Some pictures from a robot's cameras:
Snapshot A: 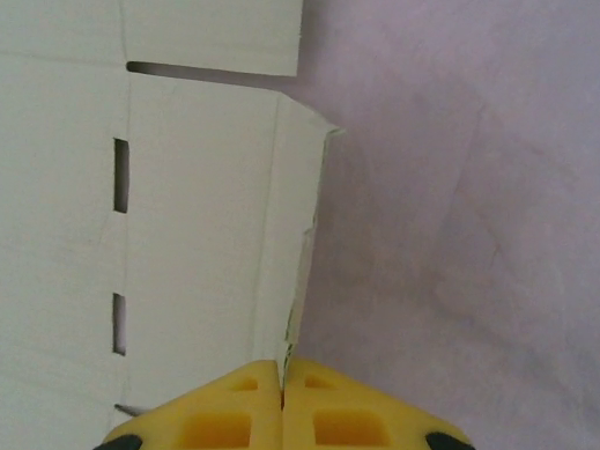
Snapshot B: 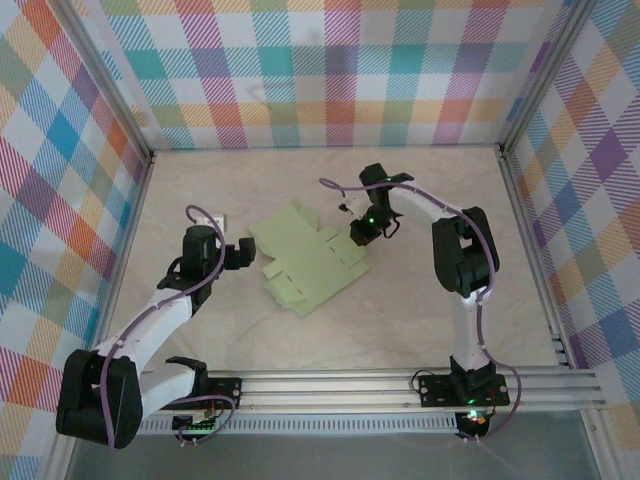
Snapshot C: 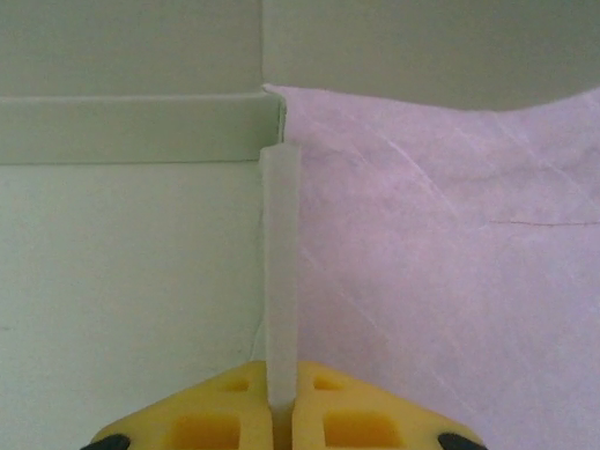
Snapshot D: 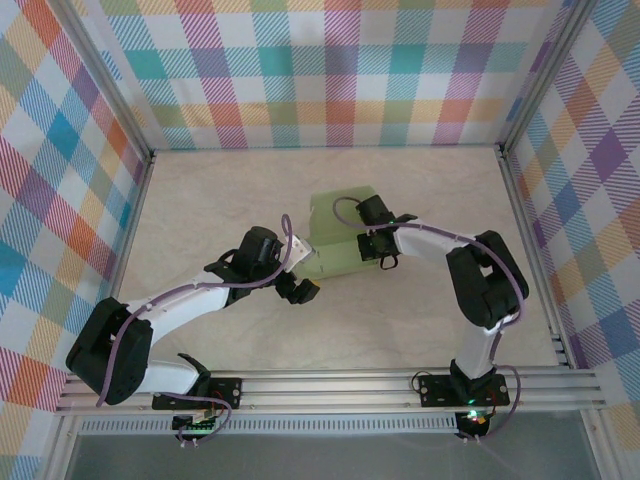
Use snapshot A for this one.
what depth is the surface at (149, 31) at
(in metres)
About 0.110 metres.
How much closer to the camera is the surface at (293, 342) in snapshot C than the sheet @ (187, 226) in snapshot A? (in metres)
0.038 metres.
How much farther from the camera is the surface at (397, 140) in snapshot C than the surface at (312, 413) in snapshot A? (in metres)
0.042 metres.
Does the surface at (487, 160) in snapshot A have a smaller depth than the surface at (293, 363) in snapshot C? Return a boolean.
False
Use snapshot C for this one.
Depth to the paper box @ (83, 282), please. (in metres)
About 0.118 metres.
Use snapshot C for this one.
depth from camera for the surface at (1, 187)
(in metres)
About 0.118 metres.
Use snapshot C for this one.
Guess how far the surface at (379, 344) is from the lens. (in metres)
About 0.115 metres.
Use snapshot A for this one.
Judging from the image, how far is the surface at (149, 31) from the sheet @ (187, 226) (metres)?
About 0.050 metres.
